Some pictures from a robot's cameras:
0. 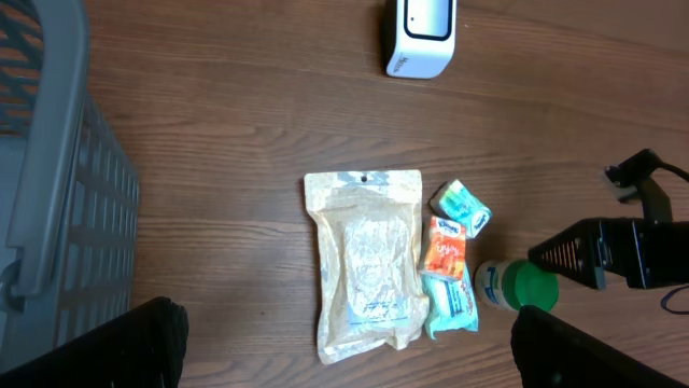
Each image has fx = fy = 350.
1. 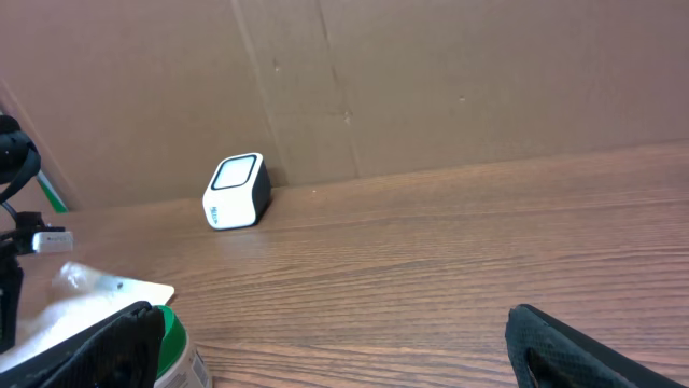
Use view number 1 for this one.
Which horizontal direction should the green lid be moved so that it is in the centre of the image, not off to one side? Right.
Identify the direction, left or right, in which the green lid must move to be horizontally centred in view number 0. Left.
